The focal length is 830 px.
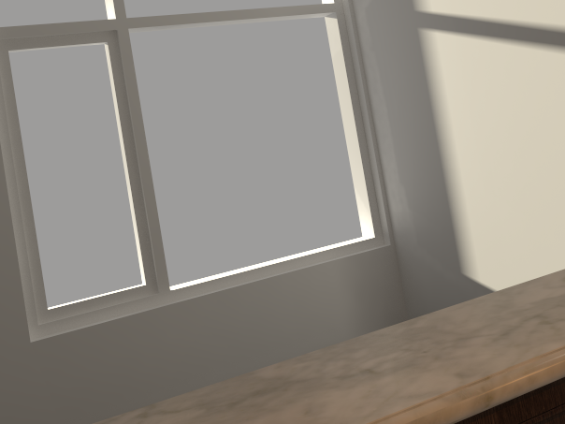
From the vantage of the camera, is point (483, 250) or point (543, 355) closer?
point (543, 355)

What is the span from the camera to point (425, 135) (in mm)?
5012

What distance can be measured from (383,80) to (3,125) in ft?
7.59

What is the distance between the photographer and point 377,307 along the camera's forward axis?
5497 mm

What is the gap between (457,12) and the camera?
4.50 metres

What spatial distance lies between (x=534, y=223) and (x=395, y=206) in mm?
1288

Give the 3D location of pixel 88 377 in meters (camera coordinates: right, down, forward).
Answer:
(-1.02, 0.86, 4.64)

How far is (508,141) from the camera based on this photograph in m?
4.36

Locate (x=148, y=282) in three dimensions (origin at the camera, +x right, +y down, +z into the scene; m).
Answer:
(-0.76, 0.39, 4.89)

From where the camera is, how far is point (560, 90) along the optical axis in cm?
395

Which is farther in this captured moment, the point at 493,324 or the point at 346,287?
the point at 346,287

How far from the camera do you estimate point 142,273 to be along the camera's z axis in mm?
4912

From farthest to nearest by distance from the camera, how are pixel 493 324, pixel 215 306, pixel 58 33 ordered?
pixel 215 306, pixel 58 33, pixel 493 324

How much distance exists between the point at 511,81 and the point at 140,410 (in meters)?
3.60

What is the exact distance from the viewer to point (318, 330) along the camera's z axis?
17.4ft

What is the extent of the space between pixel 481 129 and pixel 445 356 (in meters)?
3.69

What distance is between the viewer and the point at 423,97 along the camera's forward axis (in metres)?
4.95

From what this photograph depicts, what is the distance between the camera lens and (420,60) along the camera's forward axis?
490 cm

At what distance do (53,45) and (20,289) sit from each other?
1330 millimetres

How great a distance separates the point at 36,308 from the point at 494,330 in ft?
12.8

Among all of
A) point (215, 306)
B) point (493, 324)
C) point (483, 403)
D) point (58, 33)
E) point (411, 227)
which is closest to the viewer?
point (483, 403)

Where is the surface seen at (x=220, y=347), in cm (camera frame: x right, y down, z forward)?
(-35, 77, 500)

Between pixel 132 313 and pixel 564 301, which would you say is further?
pixel 132 313
